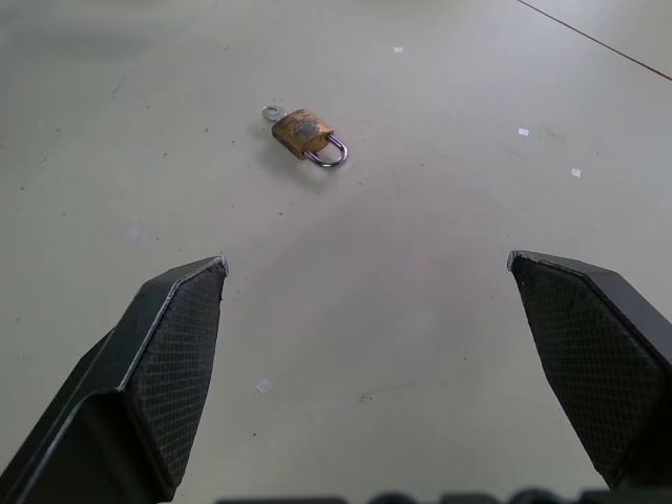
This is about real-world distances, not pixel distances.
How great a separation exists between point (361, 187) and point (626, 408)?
6.01 inches

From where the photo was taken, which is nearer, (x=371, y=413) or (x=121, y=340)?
(x=121, y=340)

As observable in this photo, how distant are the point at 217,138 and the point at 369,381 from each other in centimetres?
15.5

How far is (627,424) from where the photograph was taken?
0.06 meters

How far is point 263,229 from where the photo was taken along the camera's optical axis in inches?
7.63

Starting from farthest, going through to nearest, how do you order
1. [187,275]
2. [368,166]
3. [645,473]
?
[368,166], [187,275], [645,473]

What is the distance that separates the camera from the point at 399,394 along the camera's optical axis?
136 millimetres

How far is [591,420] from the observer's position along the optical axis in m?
0.07

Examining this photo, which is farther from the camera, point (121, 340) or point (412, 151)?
point (412, 151)

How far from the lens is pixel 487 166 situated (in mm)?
204

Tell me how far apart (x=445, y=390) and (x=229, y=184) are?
14.2 centimetres

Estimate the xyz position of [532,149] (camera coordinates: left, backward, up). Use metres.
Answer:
(-0.103, -0.209, 0.052)

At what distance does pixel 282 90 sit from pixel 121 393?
21.6 centimetres

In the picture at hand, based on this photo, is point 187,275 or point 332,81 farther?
point 332,81

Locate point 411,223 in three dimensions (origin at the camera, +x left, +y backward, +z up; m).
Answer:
(-0.036, -0.188, 0.013)

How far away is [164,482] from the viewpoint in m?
0.07

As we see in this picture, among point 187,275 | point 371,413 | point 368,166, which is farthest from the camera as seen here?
point 368,166

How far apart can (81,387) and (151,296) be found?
0.02m

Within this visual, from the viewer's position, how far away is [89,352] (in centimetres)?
6.3

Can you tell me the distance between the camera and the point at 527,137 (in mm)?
214

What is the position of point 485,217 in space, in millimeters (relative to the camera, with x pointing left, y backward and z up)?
(-70, -186, 15)

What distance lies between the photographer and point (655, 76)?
0.23 metres

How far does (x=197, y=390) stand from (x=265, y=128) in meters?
0.18
